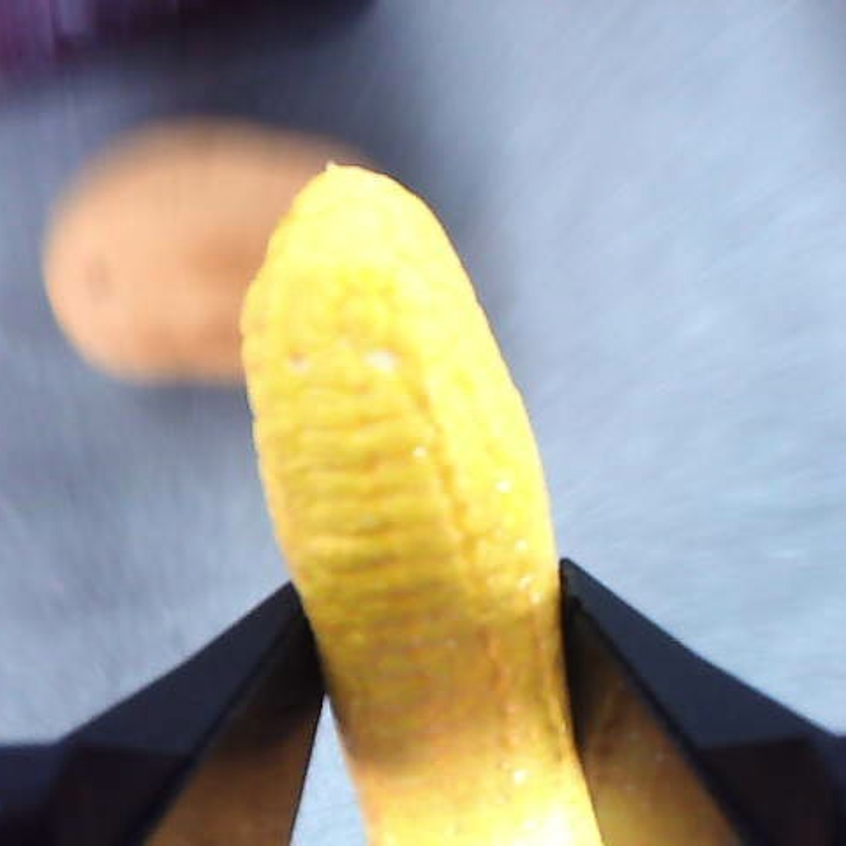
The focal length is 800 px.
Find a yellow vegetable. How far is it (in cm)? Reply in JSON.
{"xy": [404, 474], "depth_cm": 10.2}
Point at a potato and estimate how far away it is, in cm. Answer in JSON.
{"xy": [161, 228], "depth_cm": 19.6}
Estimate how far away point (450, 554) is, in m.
0.105
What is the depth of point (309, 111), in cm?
26.1
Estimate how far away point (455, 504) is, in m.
0.104
